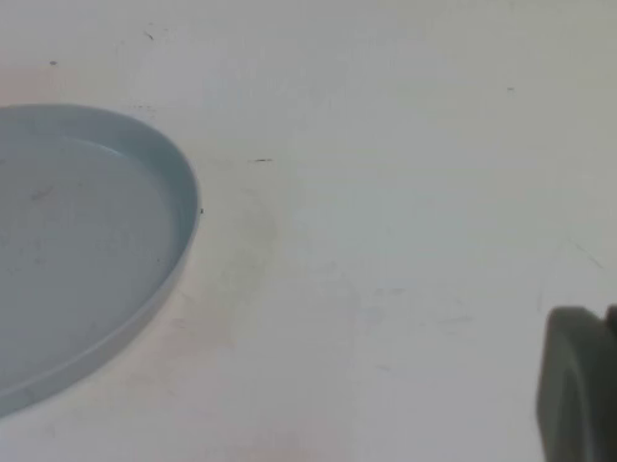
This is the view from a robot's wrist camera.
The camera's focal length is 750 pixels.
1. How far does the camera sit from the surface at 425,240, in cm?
~32.2 centimeters
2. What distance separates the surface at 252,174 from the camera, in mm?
~356 millimeters
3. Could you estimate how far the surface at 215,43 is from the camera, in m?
~0.446 meters
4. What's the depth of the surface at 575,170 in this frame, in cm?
~35.6 centimeters
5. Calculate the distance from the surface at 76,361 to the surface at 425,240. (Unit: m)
~0.149 meters
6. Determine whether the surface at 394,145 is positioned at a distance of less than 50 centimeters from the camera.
yes
